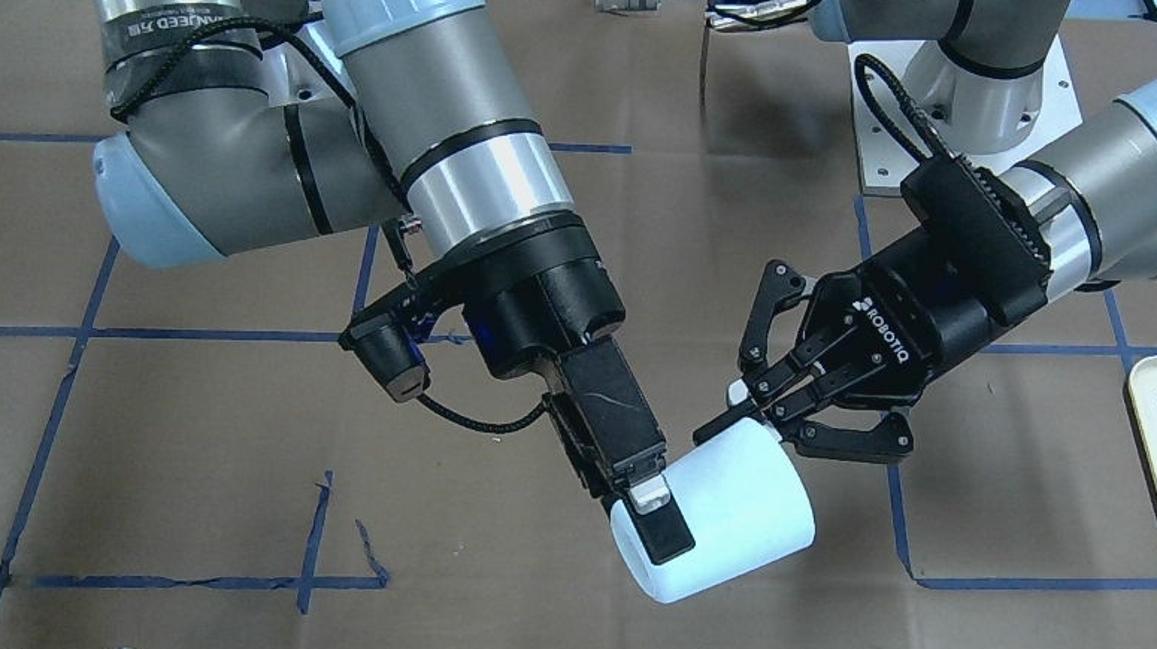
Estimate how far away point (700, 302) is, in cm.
99.7
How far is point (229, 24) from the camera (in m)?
0.576
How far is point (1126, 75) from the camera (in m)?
1.191
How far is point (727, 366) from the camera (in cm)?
96.1
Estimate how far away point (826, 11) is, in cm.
94.4
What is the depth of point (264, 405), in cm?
92.1
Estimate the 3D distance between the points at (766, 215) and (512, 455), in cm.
36.3
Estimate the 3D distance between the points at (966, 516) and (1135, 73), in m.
0.626
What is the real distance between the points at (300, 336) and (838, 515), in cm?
51.5
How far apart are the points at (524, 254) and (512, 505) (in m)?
0.421
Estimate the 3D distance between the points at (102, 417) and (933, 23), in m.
0.826
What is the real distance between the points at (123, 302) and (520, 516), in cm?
43.9
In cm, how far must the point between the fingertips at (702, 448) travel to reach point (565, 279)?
11.6
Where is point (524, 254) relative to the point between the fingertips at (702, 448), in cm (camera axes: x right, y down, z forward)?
-8.4, -9.3, -5.3
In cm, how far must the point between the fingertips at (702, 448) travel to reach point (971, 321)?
15.4
